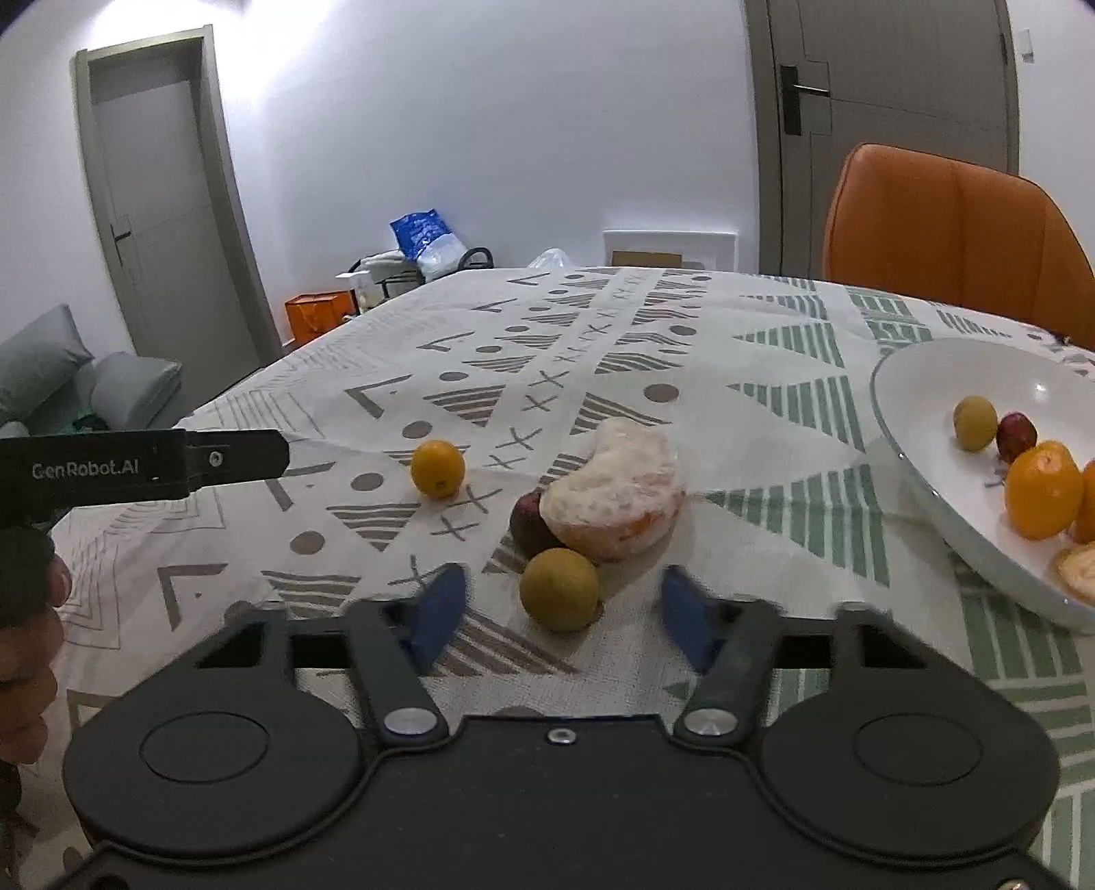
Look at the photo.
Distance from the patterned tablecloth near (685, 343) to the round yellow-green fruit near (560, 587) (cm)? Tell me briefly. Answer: About 21.7 cm apart.
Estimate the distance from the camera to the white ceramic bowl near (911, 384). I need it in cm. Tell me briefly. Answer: About 20.5 cm.
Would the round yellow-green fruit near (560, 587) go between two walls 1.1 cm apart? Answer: No
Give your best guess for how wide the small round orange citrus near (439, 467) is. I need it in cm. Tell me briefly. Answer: I'd put it at 2.5 cm.
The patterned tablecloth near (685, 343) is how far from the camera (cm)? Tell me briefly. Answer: I'd estimate 31.8 cm.
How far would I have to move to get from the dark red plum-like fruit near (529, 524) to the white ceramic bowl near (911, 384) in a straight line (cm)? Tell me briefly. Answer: 19.2 cm or so.
